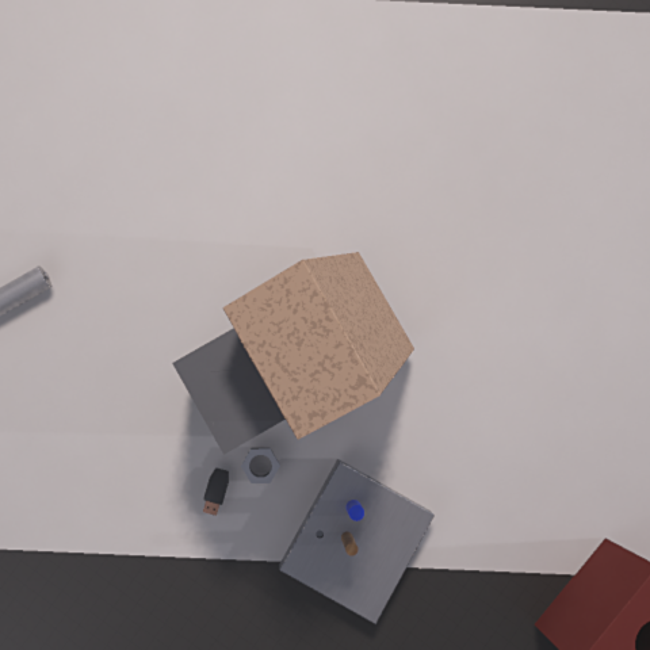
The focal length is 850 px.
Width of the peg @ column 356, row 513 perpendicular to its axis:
0.9 cm
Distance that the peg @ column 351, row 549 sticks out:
3.1 cm
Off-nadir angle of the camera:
4 deg
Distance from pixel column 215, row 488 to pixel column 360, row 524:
8.5 cm
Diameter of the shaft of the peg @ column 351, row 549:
0.7 cm
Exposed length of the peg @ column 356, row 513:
1.8 cm
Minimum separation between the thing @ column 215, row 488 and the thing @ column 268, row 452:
0.8 cm
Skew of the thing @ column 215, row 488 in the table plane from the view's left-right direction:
75 deg
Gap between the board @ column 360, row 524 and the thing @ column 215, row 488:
4.6 cm
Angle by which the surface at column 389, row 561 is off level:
0 deg
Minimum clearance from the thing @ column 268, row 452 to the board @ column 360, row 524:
2.8 cm
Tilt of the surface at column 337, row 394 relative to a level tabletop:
17 deg
